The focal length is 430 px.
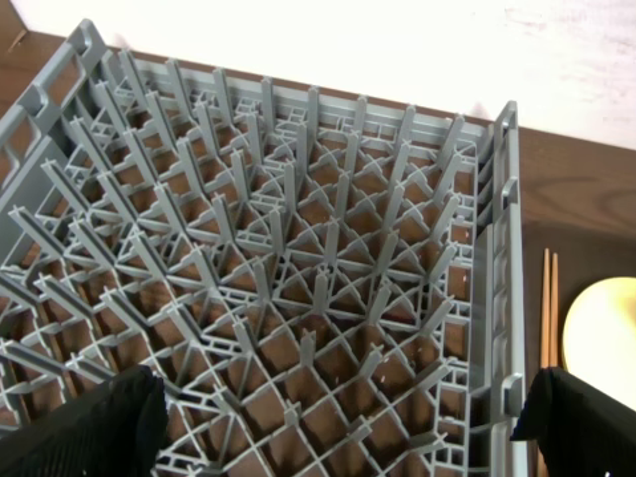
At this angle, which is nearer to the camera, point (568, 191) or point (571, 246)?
point (571, 246)

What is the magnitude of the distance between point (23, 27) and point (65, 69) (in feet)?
0.64

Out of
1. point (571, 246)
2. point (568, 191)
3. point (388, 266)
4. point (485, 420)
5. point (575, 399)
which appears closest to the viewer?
point (575, 399)

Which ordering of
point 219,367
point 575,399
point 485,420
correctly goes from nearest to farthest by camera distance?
point 575,399 < point 485,420 < point 219,367

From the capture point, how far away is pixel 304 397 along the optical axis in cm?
38.3

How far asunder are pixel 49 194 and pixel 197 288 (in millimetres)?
198

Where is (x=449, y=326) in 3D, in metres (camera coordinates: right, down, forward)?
(0.130, 0.086, 0.418)

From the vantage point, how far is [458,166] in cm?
48.0

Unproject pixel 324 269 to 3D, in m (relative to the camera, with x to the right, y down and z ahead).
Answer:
(0.007, 0.031, 0.443)

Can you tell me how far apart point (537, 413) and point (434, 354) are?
0.33 meters

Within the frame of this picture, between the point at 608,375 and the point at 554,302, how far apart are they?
0.276ft

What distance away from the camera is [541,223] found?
49.4 centimetres

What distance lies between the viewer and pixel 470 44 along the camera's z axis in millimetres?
495

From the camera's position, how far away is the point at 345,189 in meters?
0.48

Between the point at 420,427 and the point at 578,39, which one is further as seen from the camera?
the point at 578,39

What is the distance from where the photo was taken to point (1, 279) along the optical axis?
372 mm

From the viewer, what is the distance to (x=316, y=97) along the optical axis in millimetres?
519

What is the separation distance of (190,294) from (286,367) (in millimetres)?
117

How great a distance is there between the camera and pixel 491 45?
0.49 metres

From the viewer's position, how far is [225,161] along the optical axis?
513mm

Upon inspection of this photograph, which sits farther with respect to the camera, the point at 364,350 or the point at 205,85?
the point at 205,85

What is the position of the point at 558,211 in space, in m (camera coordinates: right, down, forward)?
(0.293, -0.032, 0.508)

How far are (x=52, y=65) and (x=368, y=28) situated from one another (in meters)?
0.35
